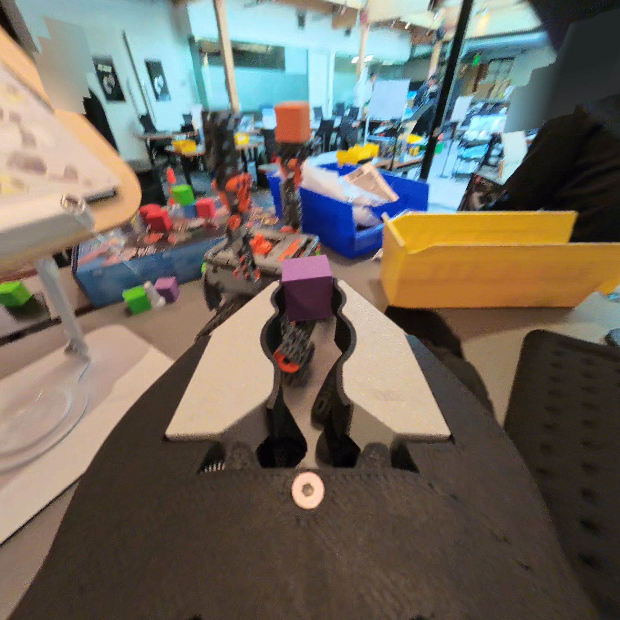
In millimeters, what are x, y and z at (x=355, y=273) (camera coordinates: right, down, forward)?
(77, -62, 446)

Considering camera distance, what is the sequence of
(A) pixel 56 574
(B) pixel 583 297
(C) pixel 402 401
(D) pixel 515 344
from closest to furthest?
(A) pixel 56 574
(C) pixel 402 401
(D) pixel 515 344
(B) pixel 583 297

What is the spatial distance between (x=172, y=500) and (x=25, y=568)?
0.781 ft

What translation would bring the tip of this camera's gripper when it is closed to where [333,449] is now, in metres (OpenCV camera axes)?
(0.019, 0.129, 0.059)

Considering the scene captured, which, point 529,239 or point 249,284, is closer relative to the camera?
point 249,284

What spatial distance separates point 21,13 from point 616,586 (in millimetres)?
7959

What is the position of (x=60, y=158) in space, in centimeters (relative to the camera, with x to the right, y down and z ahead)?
(-19.1, -11.6, 19.9)

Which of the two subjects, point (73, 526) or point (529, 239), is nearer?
point (73, 526)

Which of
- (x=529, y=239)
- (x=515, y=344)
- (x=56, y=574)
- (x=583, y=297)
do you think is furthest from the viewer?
(x=529, y=239)

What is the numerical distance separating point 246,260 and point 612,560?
299 millimetres

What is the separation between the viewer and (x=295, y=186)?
10.75 inches

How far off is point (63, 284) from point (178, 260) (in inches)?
7.87

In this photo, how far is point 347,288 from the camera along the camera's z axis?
0.403 feet

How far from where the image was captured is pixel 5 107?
0.189 m

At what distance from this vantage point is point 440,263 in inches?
12.40

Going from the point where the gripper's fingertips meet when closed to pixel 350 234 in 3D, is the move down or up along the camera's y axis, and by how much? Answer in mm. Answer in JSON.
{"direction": "up", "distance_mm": 114}

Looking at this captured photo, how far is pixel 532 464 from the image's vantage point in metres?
0.196

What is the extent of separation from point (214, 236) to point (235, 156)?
0.268m

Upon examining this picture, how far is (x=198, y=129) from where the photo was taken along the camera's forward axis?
3782mm

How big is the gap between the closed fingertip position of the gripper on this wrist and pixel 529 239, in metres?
0.425

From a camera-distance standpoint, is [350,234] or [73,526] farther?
[350,234]

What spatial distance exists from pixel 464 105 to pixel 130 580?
6081mm

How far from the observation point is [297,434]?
23.0 cm

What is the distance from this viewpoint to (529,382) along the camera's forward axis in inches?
10.10

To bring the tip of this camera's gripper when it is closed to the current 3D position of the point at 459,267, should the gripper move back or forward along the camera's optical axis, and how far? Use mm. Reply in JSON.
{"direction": "forward", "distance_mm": 168}

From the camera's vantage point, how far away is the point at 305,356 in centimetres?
25.8

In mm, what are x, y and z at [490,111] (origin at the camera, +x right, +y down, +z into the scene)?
(3348, -3696, 4837)
